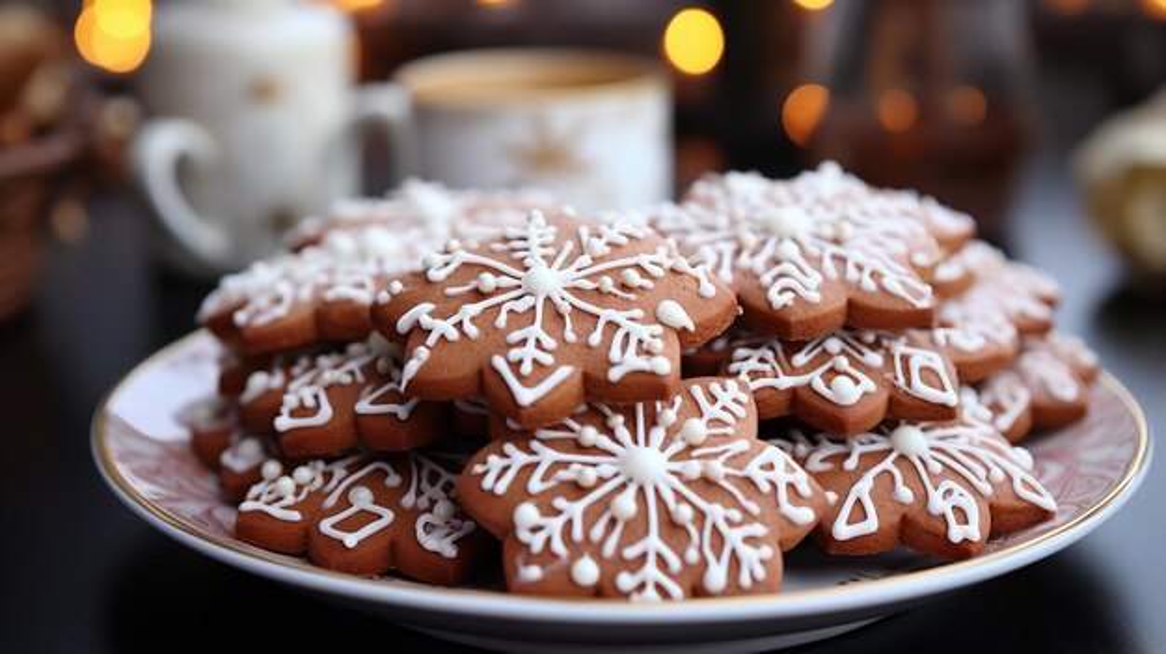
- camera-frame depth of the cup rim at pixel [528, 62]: 76.6 centimeters
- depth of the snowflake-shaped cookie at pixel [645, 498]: 41.9 centimeters
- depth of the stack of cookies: 42.3 centimeters
